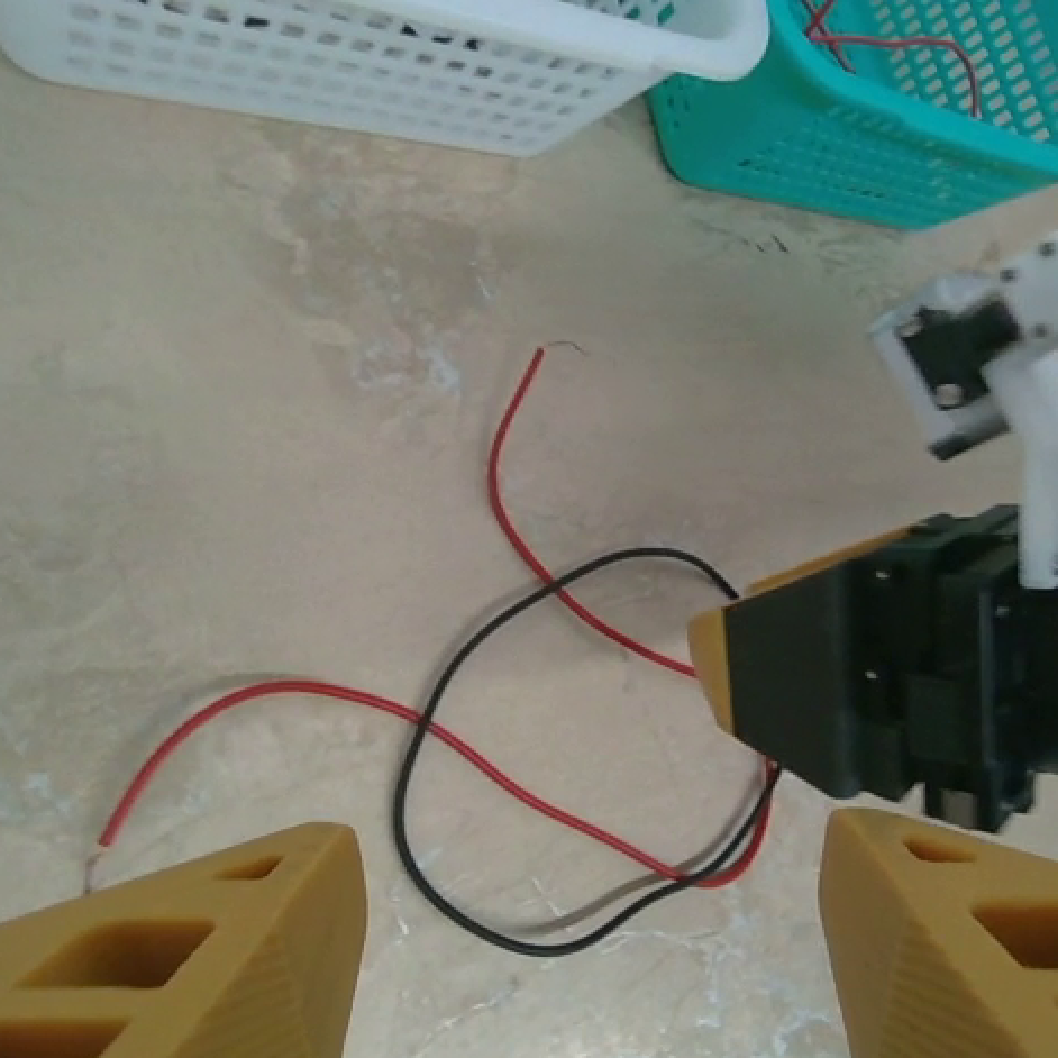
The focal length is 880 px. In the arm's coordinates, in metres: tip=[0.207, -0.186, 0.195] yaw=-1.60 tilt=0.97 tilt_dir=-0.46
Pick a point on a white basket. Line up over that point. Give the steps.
White basket: at (504, 77)
Where the gripper would land: (233, 875)
Offset right in the image: about 0.034 m
Offset up in the image: about 0.247 m
Image right, in the arm's axes = (cos(yaw), sin(yaw)) = (cos(-1.60), sin(-1.60)) = (-0.029, -1.000)
Image up, in the arm's axes = (-sin(yaw), cos(yaw)) = (1.000, -0.029)
Move = offset right * image right + offset up * image up = 0.034 * (-0.029, -1.000) + 0.247 * (1.000, -0.029) = (0.246, -0.041) m
Target = tip + move = (0.207, -0.186) + (0.246, -0.041) = (0.453, -0.227) m
Length of the move = sqrt(0.246^2 + (-0.041)^2) = 0.249 m
Lined up before moving (within 0.02 m)? 0.249 >= 0.02, so no
